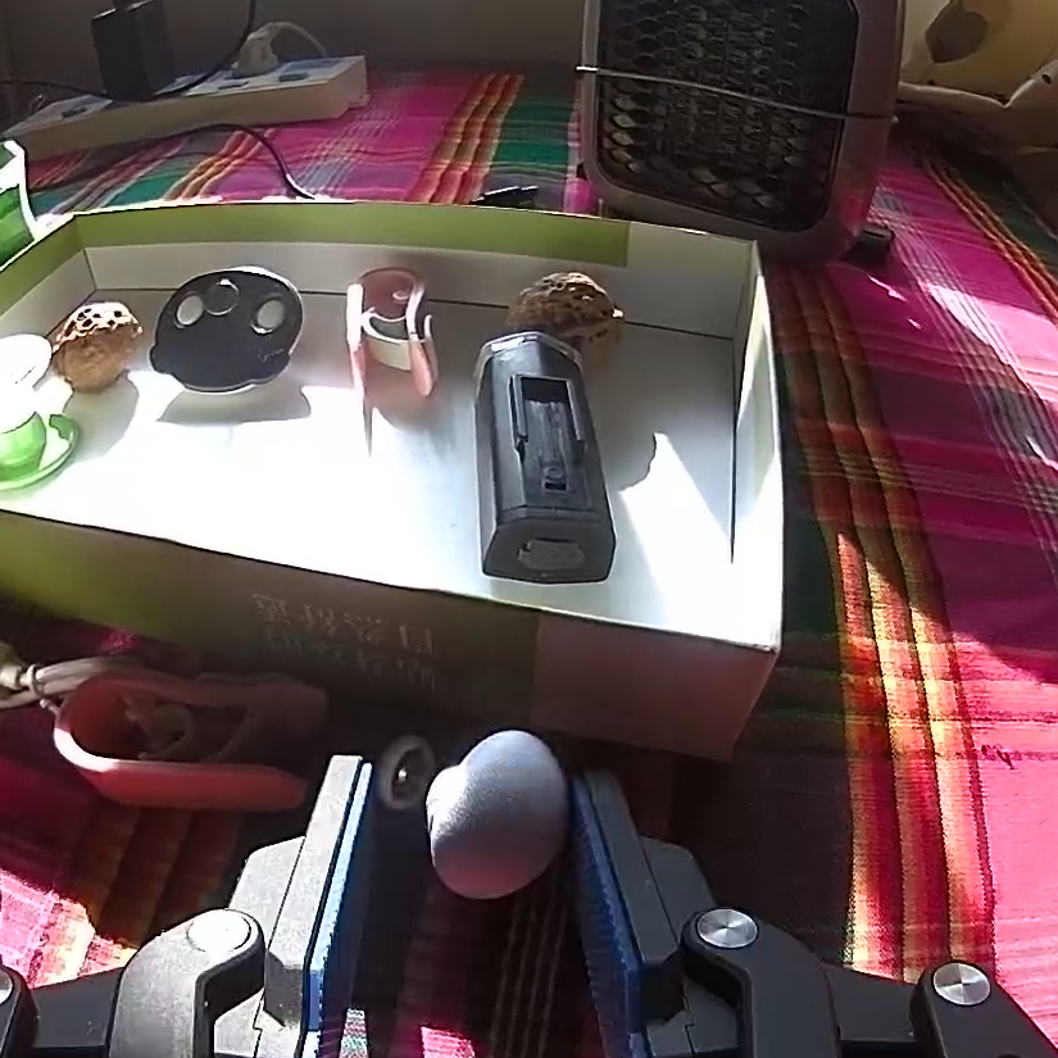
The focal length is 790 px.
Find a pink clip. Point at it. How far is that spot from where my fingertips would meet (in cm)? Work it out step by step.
Where the fingertips would meet: pixel (466, 800), depth ≈ 12.9 cm
Pink clip: pixel (385, 309), depth ≈ 21.7 cm
Forward = object depth - fingertip depth = 21.7 - 12.9 = 8.8 cm
Right of the fingertips ≈ -2.2 cm
Down from the fingertips ≈ -11.5 cm
Straight-line distance = √(forward² + right² + down²) = √(8.8² + (-2.2)² + (-11.5)²) = 14.6 cm
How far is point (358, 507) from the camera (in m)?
0.18
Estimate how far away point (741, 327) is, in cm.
20.7
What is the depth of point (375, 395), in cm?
21.3
